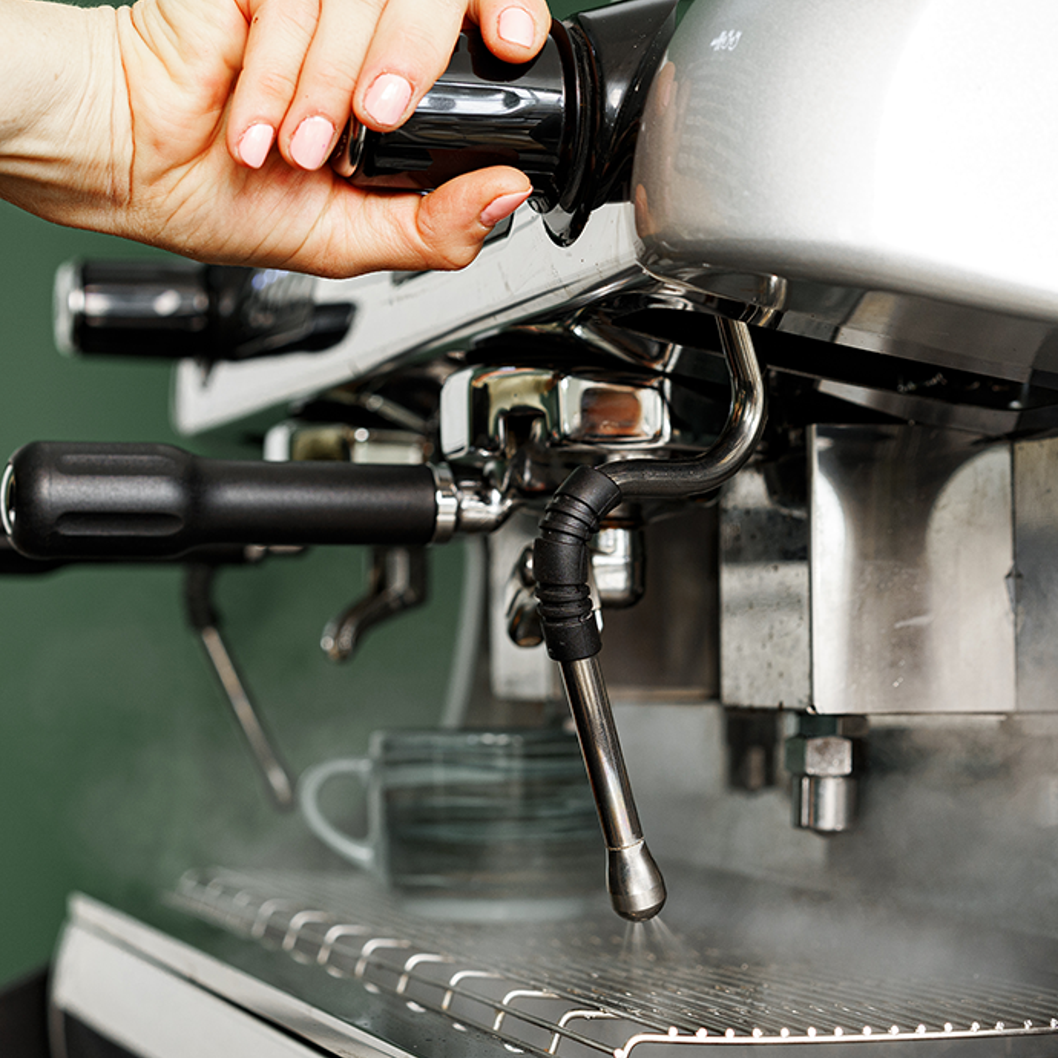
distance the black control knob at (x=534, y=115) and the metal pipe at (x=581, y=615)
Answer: Around 13.7 centimeters, point to point.
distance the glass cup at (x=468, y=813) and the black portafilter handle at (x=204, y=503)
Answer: Around 26.8 centimeters, point to point.
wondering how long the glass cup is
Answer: 11.9 centimeters, roughly.
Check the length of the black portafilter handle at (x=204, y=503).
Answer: It comes to about 12.8 centimeters.
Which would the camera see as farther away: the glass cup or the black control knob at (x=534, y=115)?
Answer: That's the glass cup.
